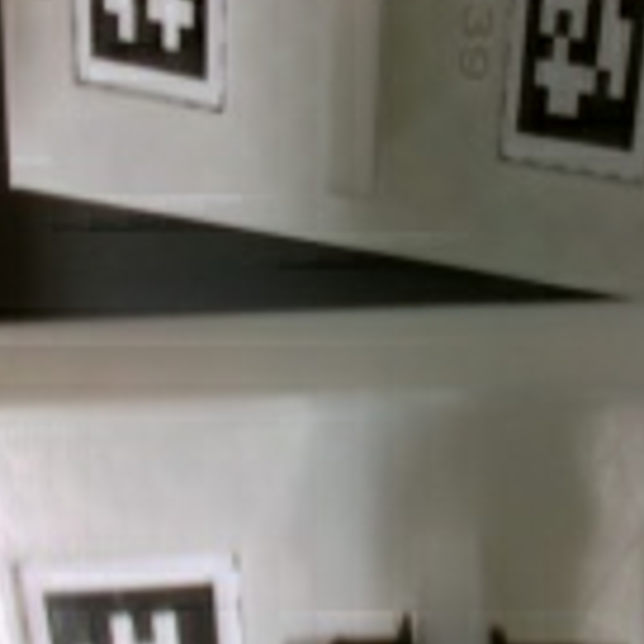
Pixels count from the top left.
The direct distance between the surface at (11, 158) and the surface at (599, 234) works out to 4 inches.
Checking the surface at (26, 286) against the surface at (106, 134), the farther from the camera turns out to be the surface at (26, 286).
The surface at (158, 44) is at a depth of 5 inches.
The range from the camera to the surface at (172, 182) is 5 inches.
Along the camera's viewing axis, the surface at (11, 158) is 6 inches out.
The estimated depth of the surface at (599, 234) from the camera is 5 inches.
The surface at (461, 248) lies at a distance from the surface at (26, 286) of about 4 inches.
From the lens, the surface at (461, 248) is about 5 inches away.
